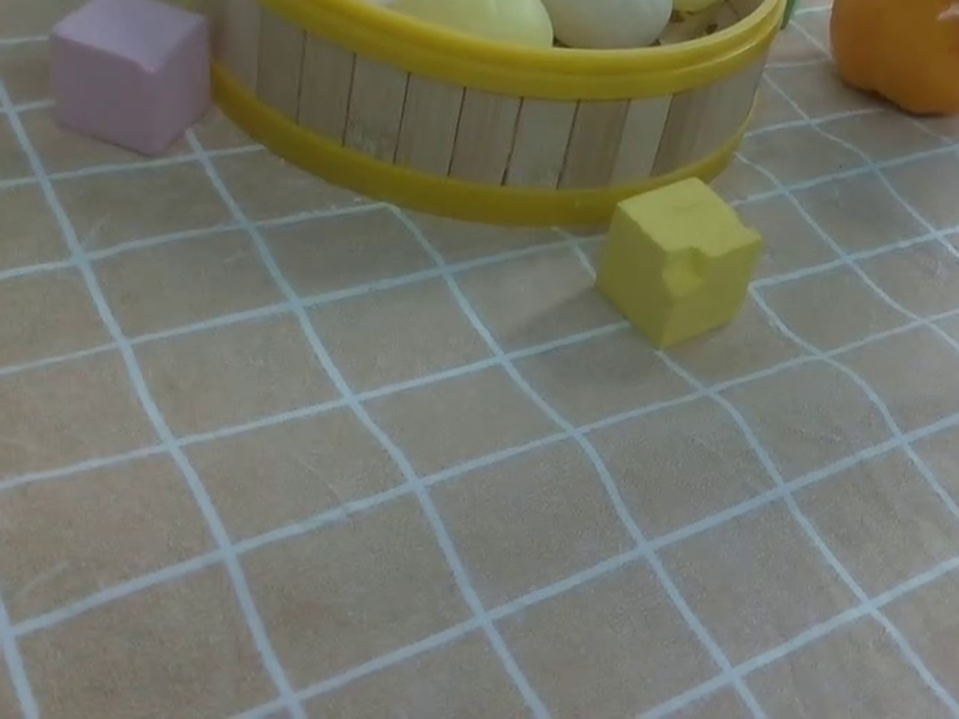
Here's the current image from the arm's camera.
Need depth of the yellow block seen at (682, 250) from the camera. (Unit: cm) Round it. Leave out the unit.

39

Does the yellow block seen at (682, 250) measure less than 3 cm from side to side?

No

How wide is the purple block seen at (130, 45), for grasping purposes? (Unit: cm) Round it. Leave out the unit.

5

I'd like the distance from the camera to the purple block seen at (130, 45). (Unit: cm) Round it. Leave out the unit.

39

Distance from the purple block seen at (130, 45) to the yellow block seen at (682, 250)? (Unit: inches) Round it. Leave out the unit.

7

